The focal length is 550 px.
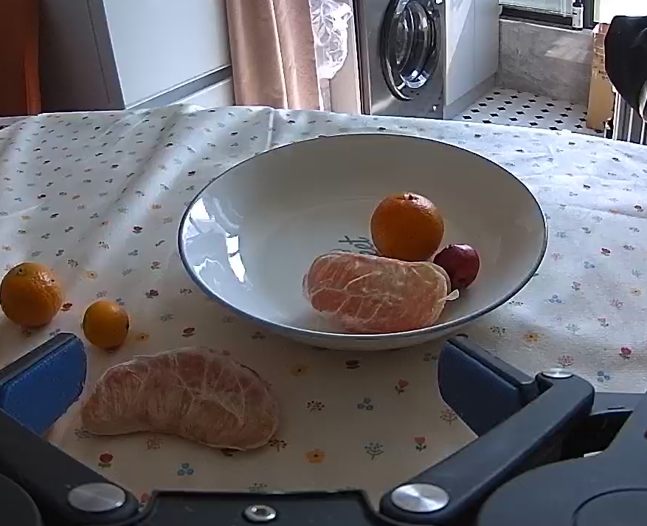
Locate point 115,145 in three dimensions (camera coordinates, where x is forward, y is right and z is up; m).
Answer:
(0.509, -0.205, 0.114)

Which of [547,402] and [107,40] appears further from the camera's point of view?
[107,40]

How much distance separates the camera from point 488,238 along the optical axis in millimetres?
316

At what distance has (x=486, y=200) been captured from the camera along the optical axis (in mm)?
333

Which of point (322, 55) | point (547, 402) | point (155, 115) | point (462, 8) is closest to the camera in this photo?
point (547, 402)

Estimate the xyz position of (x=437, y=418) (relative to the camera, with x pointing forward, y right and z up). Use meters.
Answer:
(0.235, 0.051, -0.069)

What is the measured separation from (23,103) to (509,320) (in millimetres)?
1067

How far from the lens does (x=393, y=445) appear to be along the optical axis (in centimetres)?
22.6

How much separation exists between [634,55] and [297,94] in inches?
32.85

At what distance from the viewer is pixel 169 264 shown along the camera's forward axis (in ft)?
1.10

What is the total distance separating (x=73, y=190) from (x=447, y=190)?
0.996 feet

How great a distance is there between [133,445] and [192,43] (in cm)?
109.3

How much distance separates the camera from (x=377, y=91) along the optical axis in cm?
177.5

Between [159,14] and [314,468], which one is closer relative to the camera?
[314,468]

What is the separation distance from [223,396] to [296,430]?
0.116 feet

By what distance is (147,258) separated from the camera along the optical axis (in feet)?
1.13

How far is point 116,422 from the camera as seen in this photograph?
9.00 inches

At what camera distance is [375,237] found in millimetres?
316

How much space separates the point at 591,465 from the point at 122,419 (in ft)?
0.69

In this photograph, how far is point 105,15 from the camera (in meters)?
0.94

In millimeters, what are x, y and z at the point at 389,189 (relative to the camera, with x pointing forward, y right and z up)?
(373, 45, 49)

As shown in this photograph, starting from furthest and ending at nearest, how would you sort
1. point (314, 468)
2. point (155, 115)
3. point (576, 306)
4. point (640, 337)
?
point (155, 115)
point (576, 306)
point (640, 337)
point (314, 468)

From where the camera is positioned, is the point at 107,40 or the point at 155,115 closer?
the point at 155,115
